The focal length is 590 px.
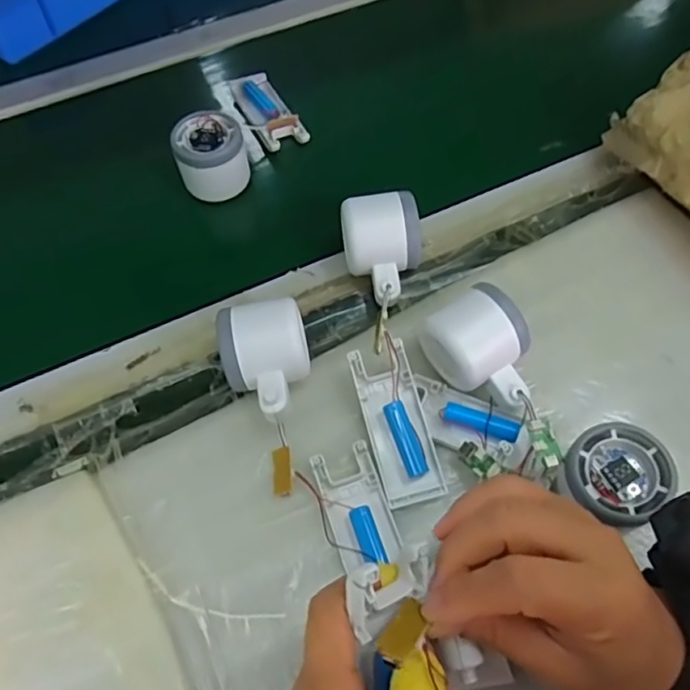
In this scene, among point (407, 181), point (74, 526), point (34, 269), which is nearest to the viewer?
point (74, 526)

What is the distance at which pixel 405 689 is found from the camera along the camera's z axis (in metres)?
0.228

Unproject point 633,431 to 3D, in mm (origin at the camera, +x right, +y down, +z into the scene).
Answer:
(168, 50, 343)

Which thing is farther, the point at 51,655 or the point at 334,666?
the point at 51,655

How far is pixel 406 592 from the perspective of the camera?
25.3 centimetres

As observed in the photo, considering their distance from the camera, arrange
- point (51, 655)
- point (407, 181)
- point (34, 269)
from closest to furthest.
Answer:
point (51, 655) < point (34, 269) < point (407, 181)

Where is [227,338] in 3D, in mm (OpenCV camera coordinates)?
(-76, -4, 380)

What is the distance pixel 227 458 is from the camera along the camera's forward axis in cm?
39.3

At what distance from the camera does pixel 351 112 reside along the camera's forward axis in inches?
30.69

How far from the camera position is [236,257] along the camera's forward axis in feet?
1.756

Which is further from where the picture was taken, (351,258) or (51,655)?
(351,258)

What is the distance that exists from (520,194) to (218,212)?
261 mm

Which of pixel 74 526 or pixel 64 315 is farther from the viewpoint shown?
pixel 64 315

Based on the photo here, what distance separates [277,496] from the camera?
37.9 centimetres

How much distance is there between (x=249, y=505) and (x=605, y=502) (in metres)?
0.214

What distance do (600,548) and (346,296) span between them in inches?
10.42

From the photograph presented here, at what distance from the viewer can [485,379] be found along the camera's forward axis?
385mm

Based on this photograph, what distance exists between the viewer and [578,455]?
1.115ft

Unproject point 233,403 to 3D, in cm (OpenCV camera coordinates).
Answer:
(-7.8, 4.1, 41.3)

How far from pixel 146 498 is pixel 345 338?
0.576 ft

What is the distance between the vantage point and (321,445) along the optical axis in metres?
0.393

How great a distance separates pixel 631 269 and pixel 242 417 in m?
0.316

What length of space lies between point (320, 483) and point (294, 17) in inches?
21.26
